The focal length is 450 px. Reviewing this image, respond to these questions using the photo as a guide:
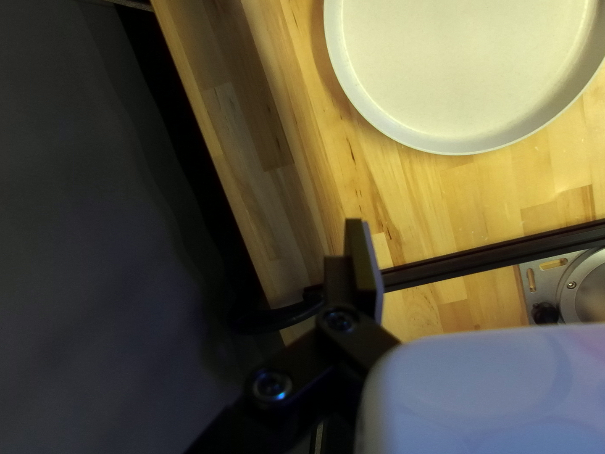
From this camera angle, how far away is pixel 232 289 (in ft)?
2.225

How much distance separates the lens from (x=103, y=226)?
0.453 metres

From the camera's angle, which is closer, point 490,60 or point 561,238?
point 490,60

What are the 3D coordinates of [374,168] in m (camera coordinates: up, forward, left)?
(0.060, 0.460, -0.074)

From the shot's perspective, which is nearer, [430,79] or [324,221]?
[430,79]

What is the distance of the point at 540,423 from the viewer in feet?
0.204

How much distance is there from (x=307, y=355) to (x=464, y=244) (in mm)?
415

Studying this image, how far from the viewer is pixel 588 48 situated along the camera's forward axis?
0.403m

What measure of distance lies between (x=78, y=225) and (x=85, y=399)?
6.11 inches

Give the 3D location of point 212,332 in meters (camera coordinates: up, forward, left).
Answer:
(-0.141, 0.596, 0.120)

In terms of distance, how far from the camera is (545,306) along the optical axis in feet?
1.584

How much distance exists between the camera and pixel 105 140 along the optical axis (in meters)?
0.492

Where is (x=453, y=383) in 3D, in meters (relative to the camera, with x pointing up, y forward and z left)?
(-0.025, 0.069, -0.024)

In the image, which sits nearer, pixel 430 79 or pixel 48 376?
pixel 48 376

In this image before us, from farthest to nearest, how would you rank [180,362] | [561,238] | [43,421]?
[180,362], [561,238], [43,421]

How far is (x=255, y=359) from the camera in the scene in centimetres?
65.4

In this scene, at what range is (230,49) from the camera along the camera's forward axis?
0.436 m

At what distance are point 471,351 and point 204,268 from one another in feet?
1.876

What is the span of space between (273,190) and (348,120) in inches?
4.25

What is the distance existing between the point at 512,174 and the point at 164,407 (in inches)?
16.90

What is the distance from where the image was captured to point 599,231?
1.476 ft

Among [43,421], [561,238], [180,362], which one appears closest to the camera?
[43,421]

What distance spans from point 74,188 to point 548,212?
1.541 feet
